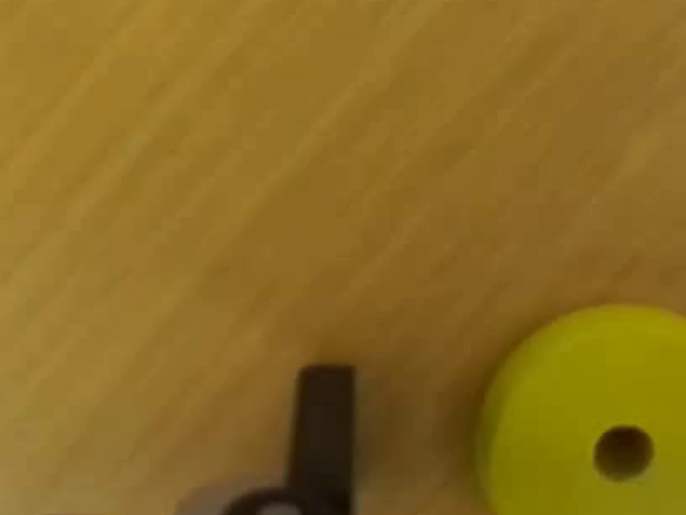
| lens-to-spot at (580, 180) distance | 15.7 cm |
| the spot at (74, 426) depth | 16.6 cm |
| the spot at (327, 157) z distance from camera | 15.6 cm |
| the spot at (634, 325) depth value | 15.4 cm |
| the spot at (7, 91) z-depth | 15.3 cm |
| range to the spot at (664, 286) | 16.1 cm |
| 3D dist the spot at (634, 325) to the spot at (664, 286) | 1.1 cm |
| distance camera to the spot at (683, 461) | 15.7 cm |
